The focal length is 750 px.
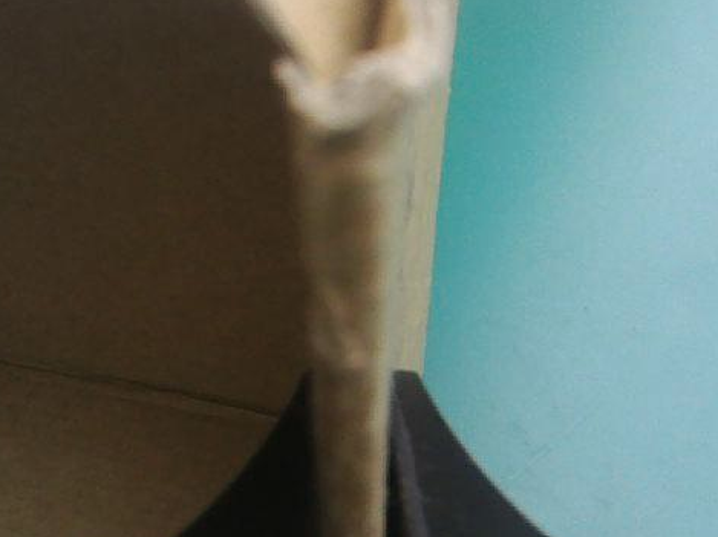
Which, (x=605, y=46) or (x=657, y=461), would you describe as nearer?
(x=657, y=461)

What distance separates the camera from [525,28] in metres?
0.326

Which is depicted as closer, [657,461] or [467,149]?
[657,461]

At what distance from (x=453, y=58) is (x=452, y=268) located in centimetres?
10.8

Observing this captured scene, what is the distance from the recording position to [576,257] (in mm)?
260

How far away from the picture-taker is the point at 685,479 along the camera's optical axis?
217 millimetres

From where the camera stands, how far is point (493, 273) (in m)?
0.260

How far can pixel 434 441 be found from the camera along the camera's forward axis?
9.6cm

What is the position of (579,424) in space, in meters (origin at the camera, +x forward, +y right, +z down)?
(0.229, 0.065, 0.046)

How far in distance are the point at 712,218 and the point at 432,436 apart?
0.203 m

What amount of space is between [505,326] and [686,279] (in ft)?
0.201

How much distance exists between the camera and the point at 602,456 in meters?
0.222

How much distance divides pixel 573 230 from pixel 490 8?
4.99 inches

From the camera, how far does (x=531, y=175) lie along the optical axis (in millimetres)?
282

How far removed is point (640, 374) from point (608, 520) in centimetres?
4.6

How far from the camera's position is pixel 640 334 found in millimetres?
242

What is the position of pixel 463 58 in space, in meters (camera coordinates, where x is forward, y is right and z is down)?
(0.320, 0.045, -0.090)

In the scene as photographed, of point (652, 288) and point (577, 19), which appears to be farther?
point (577, 19)

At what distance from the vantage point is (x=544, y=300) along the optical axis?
0.252m

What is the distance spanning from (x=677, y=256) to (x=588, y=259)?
2.9 centimetres

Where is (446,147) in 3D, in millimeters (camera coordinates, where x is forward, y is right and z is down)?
(293, 34, -47)
